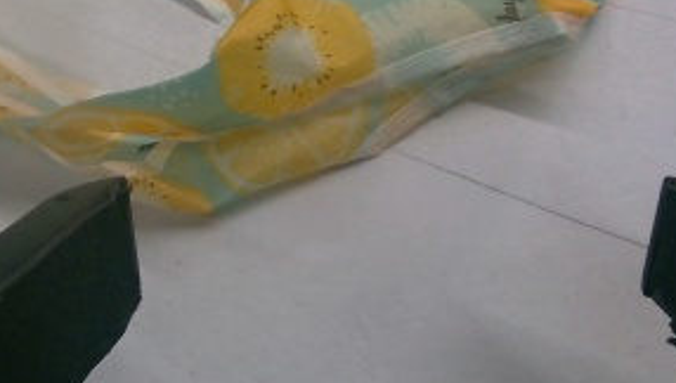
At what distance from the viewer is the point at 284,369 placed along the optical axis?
137 mm

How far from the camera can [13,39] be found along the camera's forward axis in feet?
0.699

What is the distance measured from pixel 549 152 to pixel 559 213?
0.021 m

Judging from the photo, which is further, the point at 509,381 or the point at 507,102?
the point at 507,102

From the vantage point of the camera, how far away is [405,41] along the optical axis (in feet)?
0.493

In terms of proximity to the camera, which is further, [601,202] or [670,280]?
[601,202]

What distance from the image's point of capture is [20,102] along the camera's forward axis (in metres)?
0.156

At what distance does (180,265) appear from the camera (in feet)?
0.509

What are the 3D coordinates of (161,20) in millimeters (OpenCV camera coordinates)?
(-73, -71, 208)

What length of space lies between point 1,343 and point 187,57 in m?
0.154

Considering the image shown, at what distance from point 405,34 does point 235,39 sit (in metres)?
0.050

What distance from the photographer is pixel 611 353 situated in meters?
0.130

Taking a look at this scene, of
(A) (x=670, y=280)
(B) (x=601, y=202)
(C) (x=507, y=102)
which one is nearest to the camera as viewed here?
(A) (x=670, y=280)

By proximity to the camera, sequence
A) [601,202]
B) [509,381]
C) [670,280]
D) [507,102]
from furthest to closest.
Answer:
[507,102], [601,202], [509,381], [670,280]

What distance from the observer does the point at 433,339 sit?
0.137 meters

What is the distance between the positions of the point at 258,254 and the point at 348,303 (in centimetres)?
3.1

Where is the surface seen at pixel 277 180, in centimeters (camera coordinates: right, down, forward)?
(-1.9, -0.3, 15.9)

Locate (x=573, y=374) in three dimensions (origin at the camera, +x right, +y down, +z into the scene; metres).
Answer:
(0.058, 0.045, 0.128)

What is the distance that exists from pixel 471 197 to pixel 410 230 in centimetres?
2.2

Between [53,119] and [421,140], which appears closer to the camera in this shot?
[53,119]

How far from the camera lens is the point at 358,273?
0.148 meters

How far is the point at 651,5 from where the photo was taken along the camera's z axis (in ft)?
0.601

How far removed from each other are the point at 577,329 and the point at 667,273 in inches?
2.12
